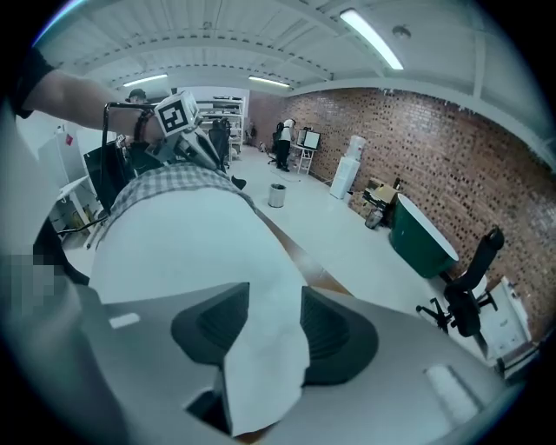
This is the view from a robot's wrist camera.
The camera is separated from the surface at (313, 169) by 353 cm.
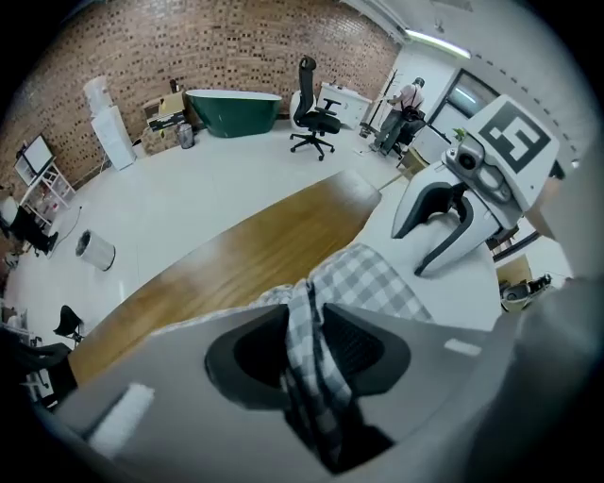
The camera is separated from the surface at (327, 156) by 187 cm.
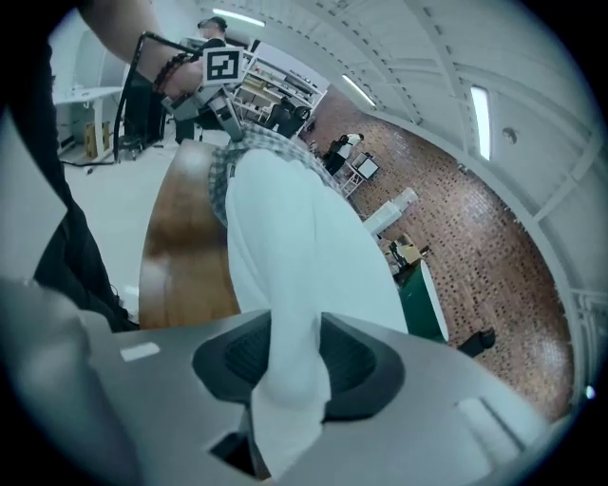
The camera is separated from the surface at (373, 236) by 276 cm.
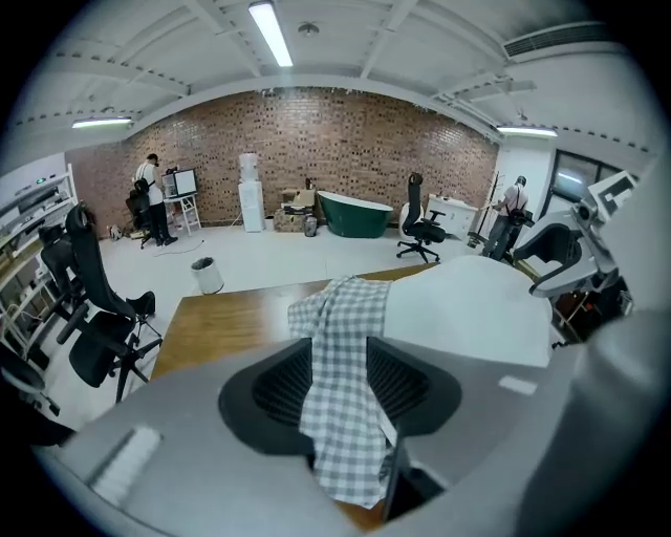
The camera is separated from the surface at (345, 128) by 221 cm.
